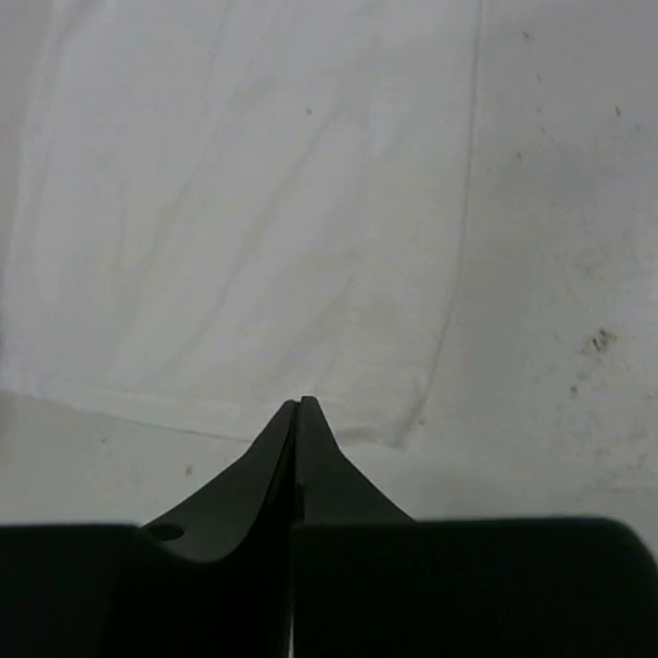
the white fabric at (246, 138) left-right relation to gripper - Left.
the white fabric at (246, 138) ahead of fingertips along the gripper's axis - 19 centimeters.
